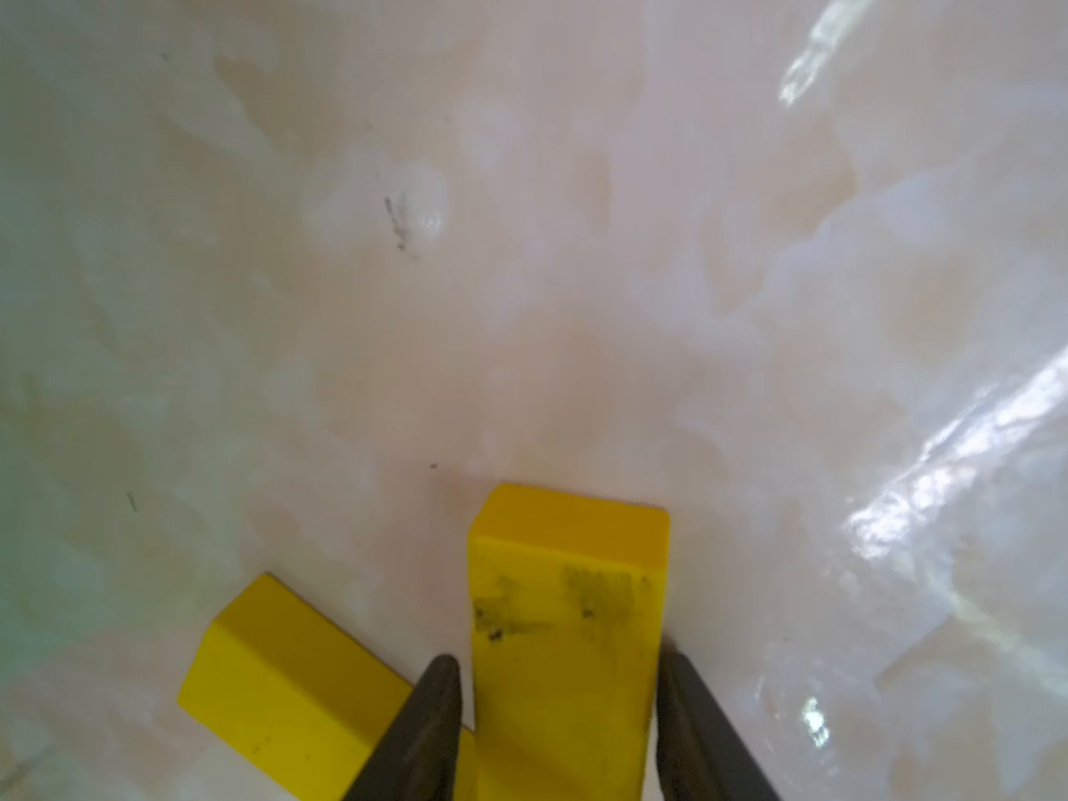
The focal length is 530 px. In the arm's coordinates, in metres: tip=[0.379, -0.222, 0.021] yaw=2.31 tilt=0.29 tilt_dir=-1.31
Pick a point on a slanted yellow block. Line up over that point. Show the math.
Slanted yellow block: pixel (565, 570)
Spot straight below the gripper: (564, 679)
Error right in the picture ≈ 0.003 m
Error up in the picture ≈ 0.028 m
Picture right, in the arm's axes = (cos(yaw), sin(yaw)) = (cos(2.31), sin(2.31)) = (-0.674, 0.739)
Picture up, in the arm's axes = (-sin(yaw), cos(yaw)) = (-0.739, -0.674)
Move = error right × picture right + error up × picture up = 0.003 × (-0.674, 0.739) + 0.028 × (-0.739, -0.674) = (-0.023, -0.017) m
New position = tip + move = (0.379, -0.222) + (-0.023, -0.017) = (0.356, -0.239) m
Distance to move = √((-0.023)² + (-0.017)²) = 0.029 m
Already lined up (within 0.02 m)? 0.029 ≥ 0.02, so no
